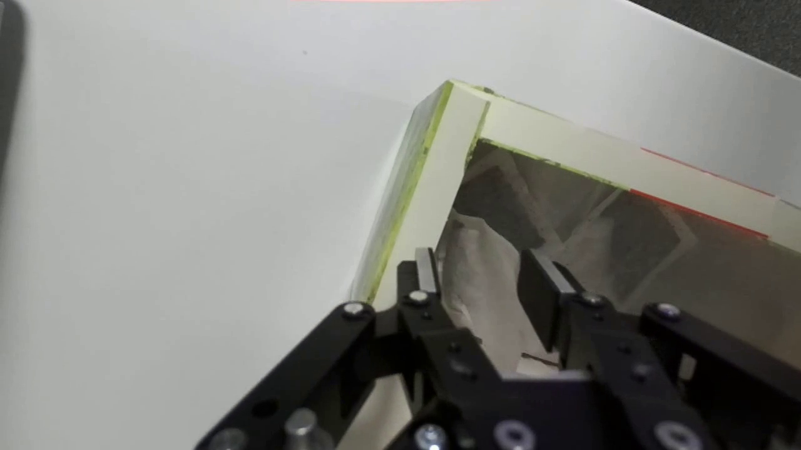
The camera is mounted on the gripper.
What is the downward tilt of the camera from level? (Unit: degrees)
78 deg

